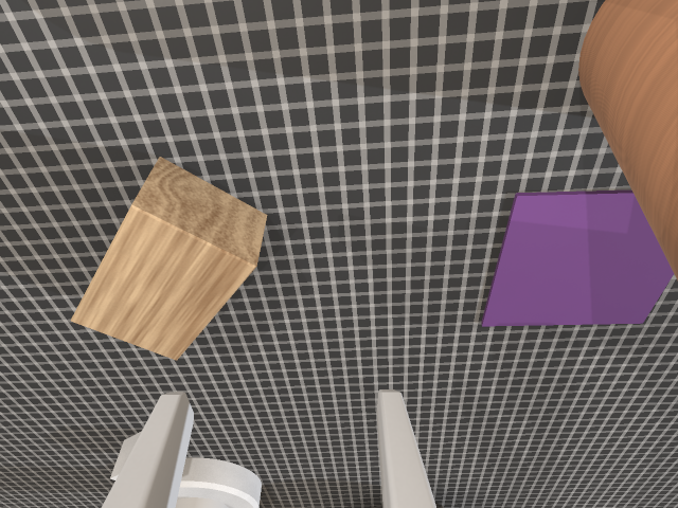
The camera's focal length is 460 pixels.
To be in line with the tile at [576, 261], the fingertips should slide 0.120 m to the right.
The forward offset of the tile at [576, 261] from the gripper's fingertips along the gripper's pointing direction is 0.091 m.
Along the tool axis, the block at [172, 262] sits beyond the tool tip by 0.063 m.
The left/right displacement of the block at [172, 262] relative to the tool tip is 0.046 m to the left.
